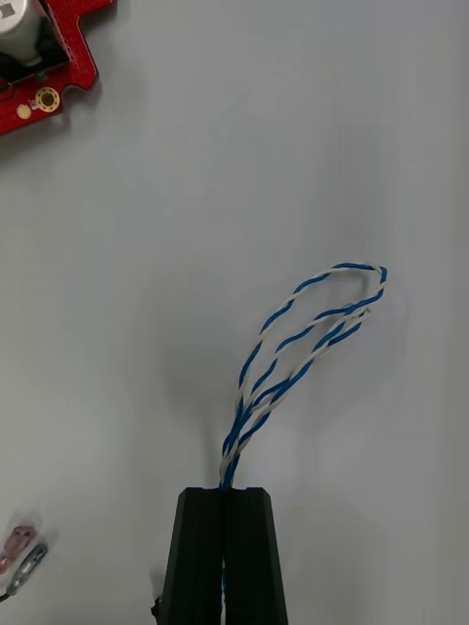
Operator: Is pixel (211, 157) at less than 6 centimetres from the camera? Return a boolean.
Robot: false
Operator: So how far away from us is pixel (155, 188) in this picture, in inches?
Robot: Around 4.3 inches.
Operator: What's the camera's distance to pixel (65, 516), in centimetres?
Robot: Looks like 14.1 centimetres.
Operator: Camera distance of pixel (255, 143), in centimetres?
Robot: 10.5 centimetres, roughly.
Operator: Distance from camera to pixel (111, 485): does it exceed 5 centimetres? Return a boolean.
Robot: true
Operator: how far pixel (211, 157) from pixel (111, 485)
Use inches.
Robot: About 4.5 inches apart.
